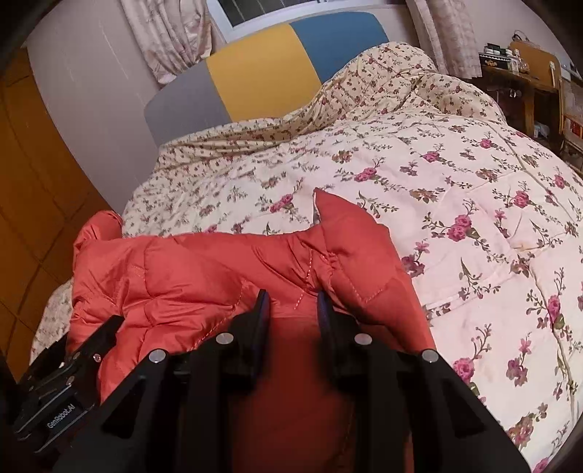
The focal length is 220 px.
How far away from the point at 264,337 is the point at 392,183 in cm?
18.7

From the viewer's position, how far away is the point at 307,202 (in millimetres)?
231

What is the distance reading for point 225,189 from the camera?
0.32 m

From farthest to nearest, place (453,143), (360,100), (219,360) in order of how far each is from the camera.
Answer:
(360,100)
(453,143)
(219,360)

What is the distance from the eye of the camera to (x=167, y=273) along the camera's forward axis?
4.57 inches

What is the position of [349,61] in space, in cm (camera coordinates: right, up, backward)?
(22.6, 70.9, -63.8)

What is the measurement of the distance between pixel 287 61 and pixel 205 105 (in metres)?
0.37

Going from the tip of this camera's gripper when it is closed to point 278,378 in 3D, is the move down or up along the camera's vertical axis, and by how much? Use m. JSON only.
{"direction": "down", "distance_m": 0.027}

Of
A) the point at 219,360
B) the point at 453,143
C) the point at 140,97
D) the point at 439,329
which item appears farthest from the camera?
the point at 140,97

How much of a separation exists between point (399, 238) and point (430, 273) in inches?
1.54

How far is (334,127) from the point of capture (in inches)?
20.46

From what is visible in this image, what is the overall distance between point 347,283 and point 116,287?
0.14m

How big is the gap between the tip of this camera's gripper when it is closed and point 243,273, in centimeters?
3.5

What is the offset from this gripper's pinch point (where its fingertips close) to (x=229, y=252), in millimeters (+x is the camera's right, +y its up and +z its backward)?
(-41, 30, -12)

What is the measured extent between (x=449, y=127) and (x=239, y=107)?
75.2 centimetres

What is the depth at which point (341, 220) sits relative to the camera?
0.13m

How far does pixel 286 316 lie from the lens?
117mm

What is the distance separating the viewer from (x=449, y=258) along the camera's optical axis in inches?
5.11

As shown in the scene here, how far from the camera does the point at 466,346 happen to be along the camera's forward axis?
0.291 ft

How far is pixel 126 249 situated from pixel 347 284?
14.5cm

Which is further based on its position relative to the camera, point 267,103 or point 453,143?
point 267,103

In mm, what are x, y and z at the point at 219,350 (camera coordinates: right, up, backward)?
(-24, -37, -68)

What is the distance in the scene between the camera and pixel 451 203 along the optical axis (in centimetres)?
15.8

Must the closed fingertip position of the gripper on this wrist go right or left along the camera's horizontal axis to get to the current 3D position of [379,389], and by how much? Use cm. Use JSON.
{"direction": "right", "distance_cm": 2.4}

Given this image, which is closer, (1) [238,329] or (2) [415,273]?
(1) [238,329]

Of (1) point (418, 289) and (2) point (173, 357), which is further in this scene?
(1) point (418, 289)

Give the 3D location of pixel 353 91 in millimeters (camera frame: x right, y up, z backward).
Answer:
(235, 575, -684)
